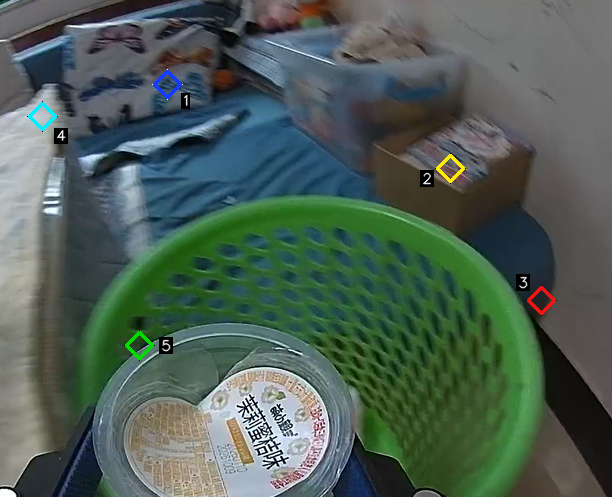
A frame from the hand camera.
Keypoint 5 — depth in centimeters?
26.2 cm.

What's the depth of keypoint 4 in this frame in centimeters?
46.3 cm.

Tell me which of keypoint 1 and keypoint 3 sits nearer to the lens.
Keypoint 3.

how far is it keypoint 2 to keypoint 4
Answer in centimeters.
67.5 cm.

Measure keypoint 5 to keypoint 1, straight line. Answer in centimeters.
131.0 cm.

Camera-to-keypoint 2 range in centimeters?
75.3 cm.

